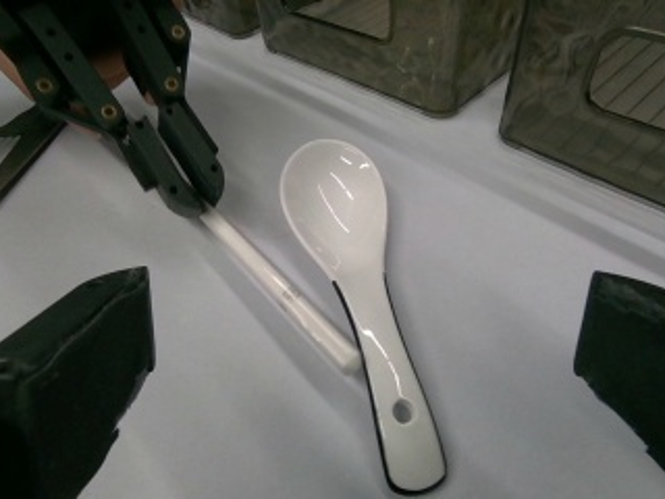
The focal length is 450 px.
In this image, the depth of the spoon @ (343,219) is roughly 0.186 m.
The range from the camera to point (564,394) is 0.136 m.
Point (279,238) is at a depth of 0.191 m.
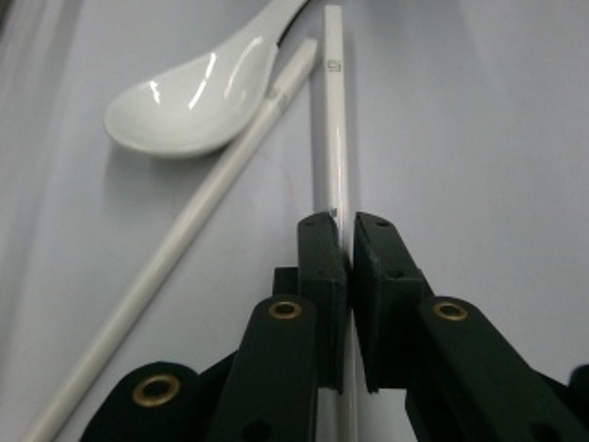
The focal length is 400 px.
In this image, the depth of the white ceramic spoon @ (196,96) is roughly 0.146 m.
The range from the camera to point (468,185) is 0.131 m.
Point (402,28) is at a depth of 0.166 m.
